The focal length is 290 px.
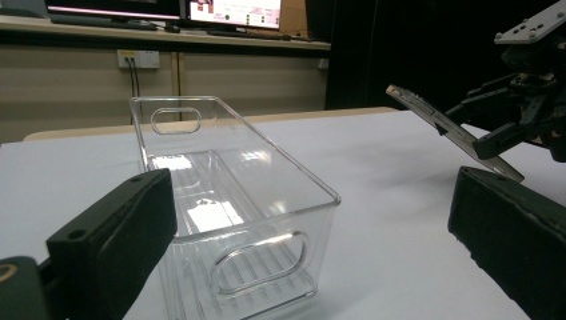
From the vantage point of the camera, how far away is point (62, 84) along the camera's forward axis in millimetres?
1201

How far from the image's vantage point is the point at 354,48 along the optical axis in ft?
5.087

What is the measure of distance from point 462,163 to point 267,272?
372mm

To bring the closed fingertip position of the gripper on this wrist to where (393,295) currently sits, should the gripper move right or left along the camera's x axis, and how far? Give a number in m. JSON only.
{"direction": "right", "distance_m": 0.068}

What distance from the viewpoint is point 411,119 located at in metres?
0.642

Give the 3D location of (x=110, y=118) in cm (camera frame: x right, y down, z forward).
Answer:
(-81.0, -19.7, 134.6)

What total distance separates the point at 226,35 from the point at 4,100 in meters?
1.091

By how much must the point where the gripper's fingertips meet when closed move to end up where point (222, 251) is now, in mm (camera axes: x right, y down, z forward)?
(-40, 38, 31)

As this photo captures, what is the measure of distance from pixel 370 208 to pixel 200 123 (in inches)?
8.80

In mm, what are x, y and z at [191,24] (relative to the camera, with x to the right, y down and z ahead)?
(-548, -811, 1723)

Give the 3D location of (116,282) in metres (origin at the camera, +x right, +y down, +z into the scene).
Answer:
(-0.036, 0.026, 0.062)

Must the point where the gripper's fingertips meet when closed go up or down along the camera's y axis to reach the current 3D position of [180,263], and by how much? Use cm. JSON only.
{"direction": "down", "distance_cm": 4.1}

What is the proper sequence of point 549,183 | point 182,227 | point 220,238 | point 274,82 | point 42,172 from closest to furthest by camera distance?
point 220,238 → point 182,227 → point 42,172 → point 549,183 → point 274,82

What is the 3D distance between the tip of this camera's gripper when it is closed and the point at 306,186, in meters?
0.088

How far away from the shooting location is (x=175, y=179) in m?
0.318

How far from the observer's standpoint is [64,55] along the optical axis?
116.9 centimetres

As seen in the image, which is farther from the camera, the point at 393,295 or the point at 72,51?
the point at 72,51

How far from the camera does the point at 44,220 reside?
0.789ft

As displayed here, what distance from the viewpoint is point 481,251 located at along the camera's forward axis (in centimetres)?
7.8

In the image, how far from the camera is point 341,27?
4.797ft

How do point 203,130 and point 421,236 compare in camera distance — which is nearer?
point 421,236

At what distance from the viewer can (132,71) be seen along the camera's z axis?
132.6 cm

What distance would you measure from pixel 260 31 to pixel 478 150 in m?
1.940

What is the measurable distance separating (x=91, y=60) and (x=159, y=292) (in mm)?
1371

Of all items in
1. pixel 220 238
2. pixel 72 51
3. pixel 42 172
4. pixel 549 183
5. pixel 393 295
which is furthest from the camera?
pixel 72 51

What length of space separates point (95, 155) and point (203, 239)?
293 millimetres

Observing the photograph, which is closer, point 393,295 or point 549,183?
point 393,295
